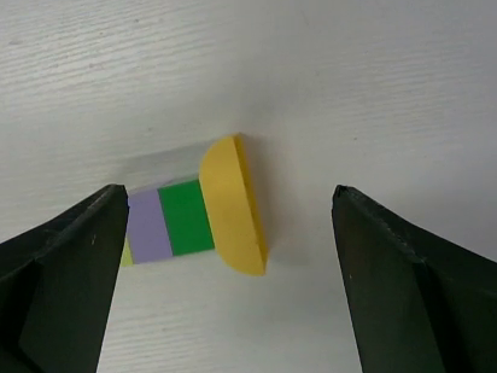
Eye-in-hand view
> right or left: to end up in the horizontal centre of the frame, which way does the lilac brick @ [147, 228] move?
Right
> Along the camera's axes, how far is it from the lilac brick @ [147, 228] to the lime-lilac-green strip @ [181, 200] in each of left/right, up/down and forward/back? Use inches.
Right 0.6 inches, up 0.5 inches, back 0.0 inches
